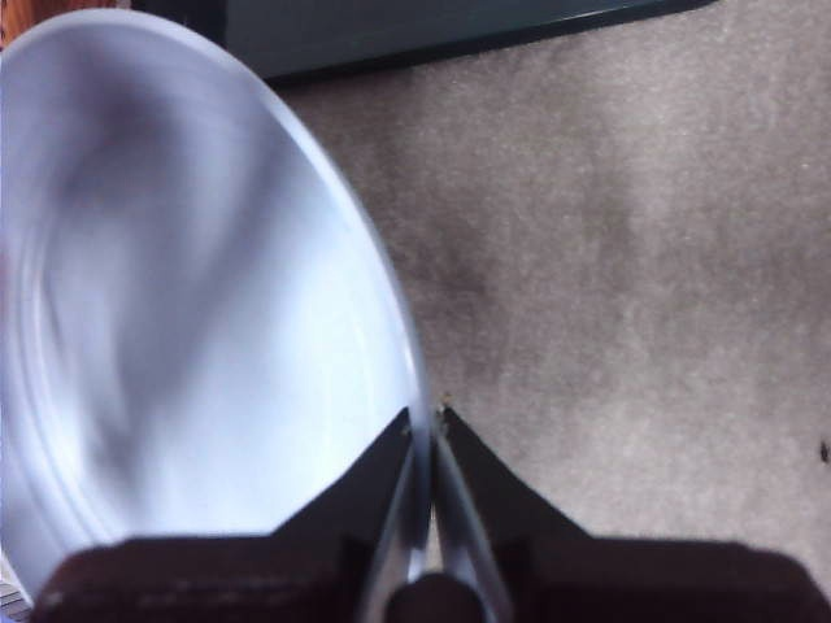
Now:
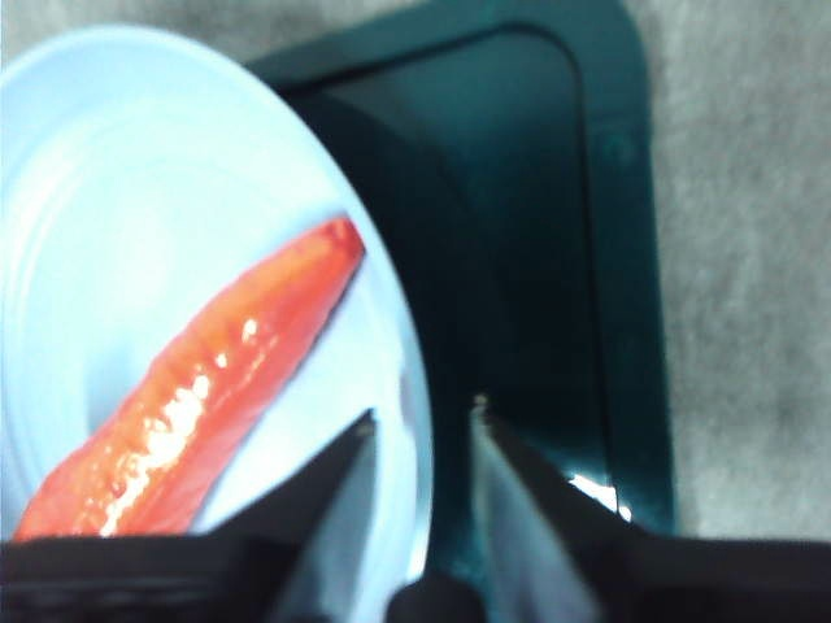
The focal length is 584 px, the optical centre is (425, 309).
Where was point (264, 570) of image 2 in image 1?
on the gripper
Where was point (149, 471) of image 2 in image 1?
out of view
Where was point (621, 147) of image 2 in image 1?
out of view
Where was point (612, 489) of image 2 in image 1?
out of view
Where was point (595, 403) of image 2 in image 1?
out of view
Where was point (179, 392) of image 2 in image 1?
out of view
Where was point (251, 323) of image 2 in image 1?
out of view
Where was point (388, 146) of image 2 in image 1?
out of view
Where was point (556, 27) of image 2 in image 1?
out of view
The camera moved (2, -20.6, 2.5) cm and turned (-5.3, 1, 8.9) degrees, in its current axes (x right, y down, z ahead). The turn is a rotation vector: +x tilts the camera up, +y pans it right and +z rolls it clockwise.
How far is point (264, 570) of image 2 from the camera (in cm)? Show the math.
Match in image 1: it moves with the camera, so can't triangulate
Estimated depth ≈ 6.1 cm
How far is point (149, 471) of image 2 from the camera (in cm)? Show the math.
Match in image 1: out of view, so can't triangulate
Estimated depth ≈ 14.9 cm
